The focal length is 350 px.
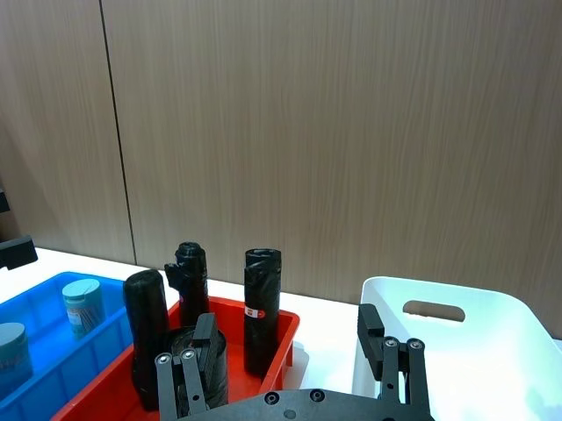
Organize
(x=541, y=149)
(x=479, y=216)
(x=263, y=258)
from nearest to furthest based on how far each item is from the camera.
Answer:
1. (x=263, y=258)
2. (x=541, y=149)
3. (x=479, y=216)

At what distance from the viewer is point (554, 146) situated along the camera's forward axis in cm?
45.2

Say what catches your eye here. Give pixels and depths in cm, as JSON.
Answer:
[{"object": "white box", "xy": [457, 351], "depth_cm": 46.6}]

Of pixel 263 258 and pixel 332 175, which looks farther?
pixel 332 175

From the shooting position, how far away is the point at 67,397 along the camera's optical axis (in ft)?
1.27

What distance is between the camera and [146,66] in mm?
599

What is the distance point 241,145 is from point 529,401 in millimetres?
513

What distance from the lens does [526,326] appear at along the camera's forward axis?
40.2 cm

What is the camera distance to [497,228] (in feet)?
1.66

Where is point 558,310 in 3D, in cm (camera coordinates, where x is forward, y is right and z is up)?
(51.3, 41.8, -15.0)

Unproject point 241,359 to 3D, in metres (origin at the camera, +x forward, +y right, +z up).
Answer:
(0.472, -0.051, -0.203)

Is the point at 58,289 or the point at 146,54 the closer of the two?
the point at 58,289

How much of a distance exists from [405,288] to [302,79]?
1.118 feet

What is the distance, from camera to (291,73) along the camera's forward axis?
1.737 ft

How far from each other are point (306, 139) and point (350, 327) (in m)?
0.31

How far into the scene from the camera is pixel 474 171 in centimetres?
49.1

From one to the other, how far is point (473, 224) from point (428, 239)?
6.8cm

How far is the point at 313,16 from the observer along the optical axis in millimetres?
496
